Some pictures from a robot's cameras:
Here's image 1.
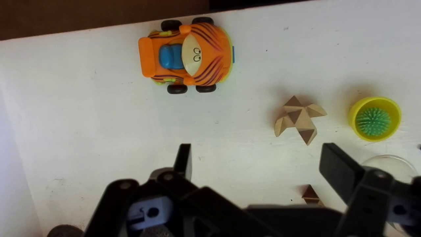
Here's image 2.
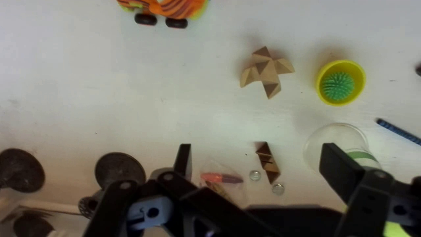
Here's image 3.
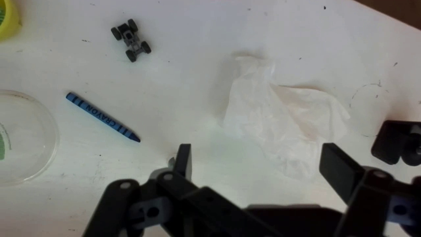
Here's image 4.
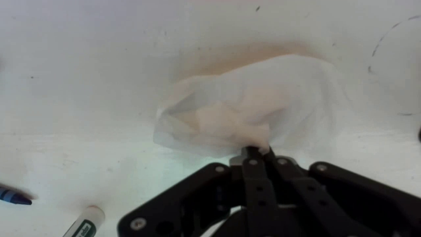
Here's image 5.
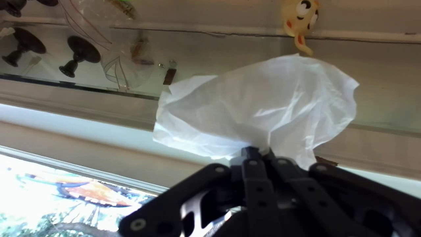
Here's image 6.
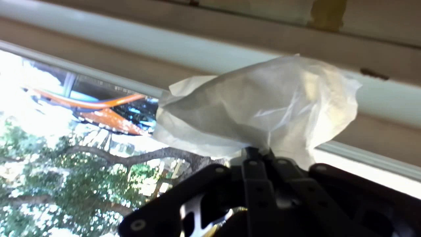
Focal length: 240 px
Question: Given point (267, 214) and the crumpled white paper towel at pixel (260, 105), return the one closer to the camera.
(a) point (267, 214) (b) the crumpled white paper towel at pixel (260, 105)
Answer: a

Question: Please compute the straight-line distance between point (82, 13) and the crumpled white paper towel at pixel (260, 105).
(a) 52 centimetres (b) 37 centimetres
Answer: b

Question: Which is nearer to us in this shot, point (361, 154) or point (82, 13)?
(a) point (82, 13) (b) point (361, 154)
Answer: b

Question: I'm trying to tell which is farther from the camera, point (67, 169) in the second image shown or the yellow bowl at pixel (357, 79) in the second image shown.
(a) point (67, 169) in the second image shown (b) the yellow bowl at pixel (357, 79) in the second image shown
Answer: a

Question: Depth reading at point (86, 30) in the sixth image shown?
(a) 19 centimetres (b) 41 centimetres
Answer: b

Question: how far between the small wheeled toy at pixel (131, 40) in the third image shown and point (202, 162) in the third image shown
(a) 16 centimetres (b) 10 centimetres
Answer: a

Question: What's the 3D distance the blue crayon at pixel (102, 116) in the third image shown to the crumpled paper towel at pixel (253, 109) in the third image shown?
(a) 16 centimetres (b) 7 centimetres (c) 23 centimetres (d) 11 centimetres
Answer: a

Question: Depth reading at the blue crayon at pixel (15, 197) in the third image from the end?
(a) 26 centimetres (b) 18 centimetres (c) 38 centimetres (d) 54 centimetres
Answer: b

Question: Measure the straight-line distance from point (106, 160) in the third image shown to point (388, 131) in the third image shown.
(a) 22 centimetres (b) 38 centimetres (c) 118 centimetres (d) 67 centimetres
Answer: b

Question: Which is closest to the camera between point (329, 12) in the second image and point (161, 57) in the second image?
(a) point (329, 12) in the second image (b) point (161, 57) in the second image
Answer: a

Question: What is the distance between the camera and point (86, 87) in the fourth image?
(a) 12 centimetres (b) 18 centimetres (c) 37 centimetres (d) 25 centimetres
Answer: b

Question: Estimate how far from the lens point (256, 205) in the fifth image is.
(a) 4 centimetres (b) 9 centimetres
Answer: b

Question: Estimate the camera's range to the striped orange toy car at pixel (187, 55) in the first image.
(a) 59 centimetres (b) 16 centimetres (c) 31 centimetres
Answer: c

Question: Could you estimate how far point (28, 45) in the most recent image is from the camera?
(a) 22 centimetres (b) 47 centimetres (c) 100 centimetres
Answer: b

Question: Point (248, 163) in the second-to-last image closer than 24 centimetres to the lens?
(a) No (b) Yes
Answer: b

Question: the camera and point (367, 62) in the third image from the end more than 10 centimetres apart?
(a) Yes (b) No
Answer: a

